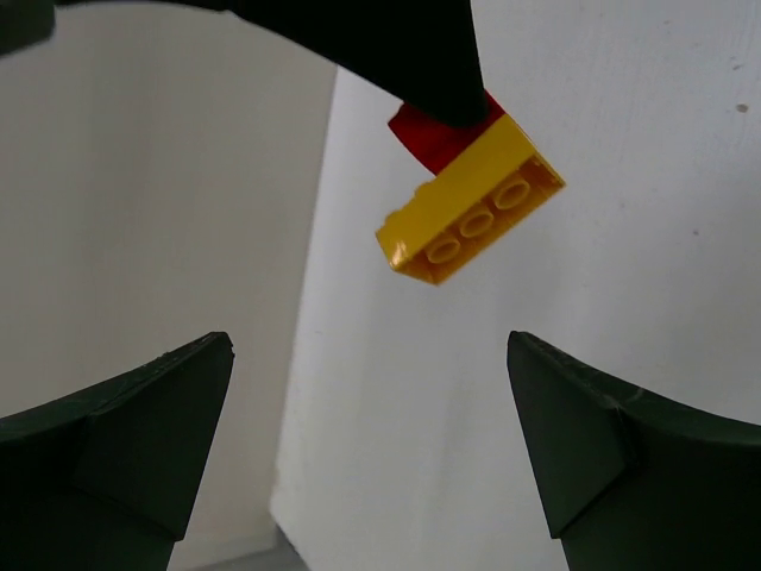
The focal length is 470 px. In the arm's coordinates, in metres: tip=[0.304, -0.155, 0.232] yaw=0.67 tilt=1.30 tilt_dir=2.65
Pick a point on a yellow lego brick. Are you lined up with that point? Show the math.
Yellow lego brick: at (497, 181)
Spot straight below the gripper: (675, 357)
Gap right in the picture ~ 0.033 m, ignoring height (the point only appears left of the landing spot because of the viewpoint)
Gap up in the picture ~ 0.050 m
Picture right, in the arm's axes = (cos(yaw), sin(yaw)) = (cos(0.67), sin(0.67)) = (0.784, 0.621)
Picture up, in the arm's axes = (-sin(yaw), cos(yaw)) = (-0.621, 0.784)
Move = gap right * picture right + gap up * picture up = 0.033 * (0.784, 0.621) + 0.050 * (-0.621, 0.784) = (-0.005, 0.060) m
Goal = tip + move = (0.304, -0.155) + (-0.005, 0.060) = (0.299, -0.095) m
Distance to move = sqrt((-0.005)**2 + 0.060**2) = 0.060 m
Lined up (within 0.02 m)? 0.060 >= 0.02, so no
